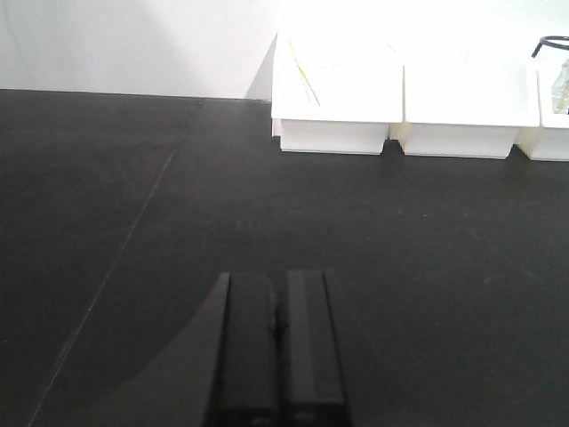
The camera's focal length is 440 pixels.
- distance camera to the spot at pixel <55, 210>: 427 millimeters
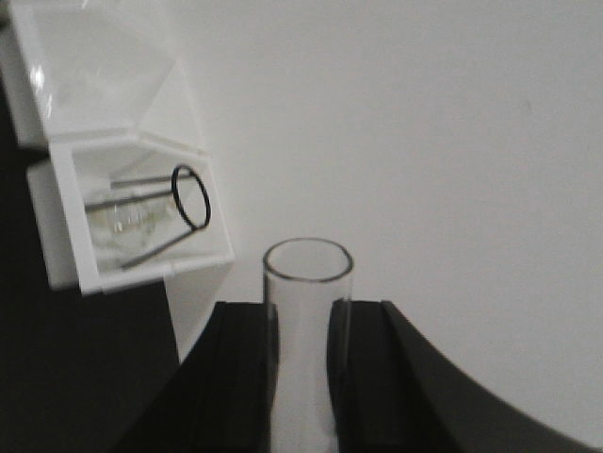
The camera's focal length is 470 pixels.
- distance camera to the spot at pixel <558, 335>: 561 millimeters
